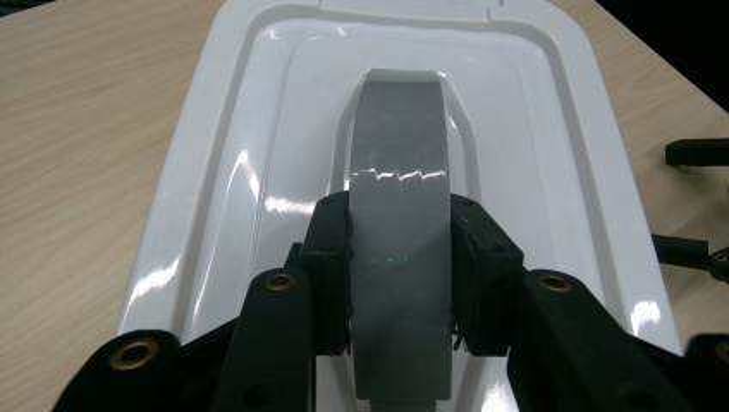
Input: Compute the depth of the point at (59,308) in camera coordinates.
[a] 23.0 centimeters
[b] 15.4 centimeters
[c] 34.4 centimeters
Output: a
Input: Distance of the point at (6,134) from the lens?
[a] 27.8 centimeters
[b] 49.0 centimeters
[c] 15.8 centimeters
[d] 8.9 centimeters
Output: a
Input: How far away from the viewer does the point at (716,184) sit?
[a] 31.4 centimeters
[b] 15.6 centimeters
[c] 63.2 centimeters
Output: a
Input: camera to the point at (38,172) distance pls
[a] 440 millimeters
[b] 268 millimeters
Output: b
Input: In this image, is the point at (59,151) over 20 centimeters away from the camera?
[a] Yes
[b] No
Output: a
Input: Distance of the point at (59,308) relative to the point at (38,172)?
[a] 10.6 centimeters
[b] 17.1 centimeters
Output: a
